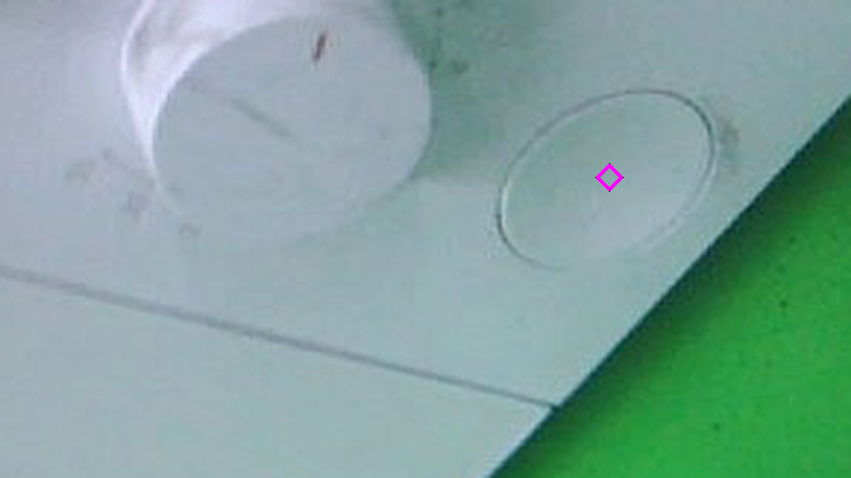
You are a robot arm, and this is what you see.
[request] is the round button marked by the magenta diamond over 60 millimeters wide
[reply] no
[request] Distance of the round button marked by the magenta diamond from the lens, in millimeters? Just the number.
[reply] 224
